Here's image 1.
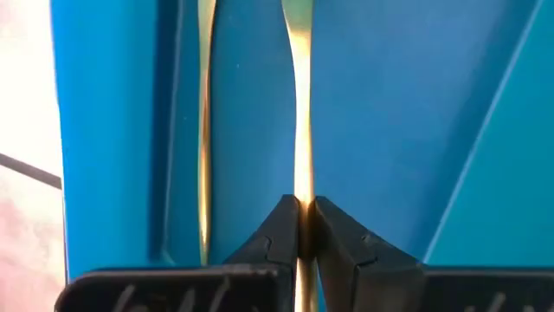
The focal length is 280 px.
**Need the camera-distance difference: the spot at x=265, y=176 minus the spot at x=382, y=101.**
2.7 cm

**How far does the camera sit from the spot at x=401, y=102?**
13.8 cm

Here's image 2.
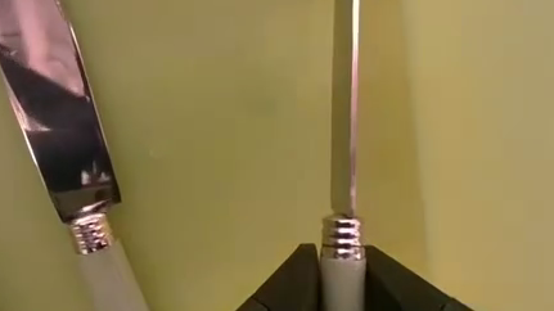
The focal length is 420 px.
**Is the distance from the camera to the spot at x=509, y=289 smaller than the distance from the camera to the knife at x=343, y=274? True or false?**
False

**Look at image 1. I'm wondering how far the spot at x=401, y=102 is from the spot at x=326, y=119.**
3.8 cm

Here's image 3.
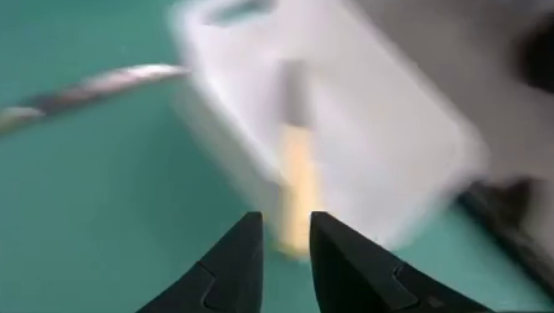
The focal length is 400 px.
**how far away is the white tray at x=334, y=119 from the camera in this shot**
36.0 cm

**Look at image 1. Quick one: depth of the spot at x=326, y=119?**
14.9 cm

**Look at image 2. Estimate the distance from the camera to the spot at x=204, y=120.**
13.3 cm

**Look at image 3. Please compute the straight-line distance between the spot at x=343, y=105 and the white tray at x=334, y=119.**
1.5 cm

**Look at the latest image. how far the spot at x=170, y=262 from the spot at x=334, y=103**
19.8 cm

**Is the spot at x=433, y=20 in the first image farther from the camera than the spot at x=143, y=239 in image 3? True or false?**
False

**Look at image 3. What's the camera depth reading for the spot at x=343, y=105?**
36.0 cm

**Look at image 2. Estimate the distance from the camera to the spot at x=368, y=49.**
13.5 cm

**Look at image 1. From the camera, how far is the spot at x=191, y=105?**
16.2 cm

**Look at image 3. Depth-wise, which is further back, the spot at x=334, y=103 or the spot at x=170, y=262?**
The spot at x=334, y=103

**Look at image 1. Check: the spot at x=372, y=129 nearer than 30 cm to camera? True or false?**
True

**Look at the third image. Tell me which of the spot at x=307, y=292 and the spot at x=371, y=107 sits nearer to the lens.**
The spot at x=307, y=292

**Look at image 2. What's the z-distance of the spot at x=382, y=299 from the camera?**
7.9 cm

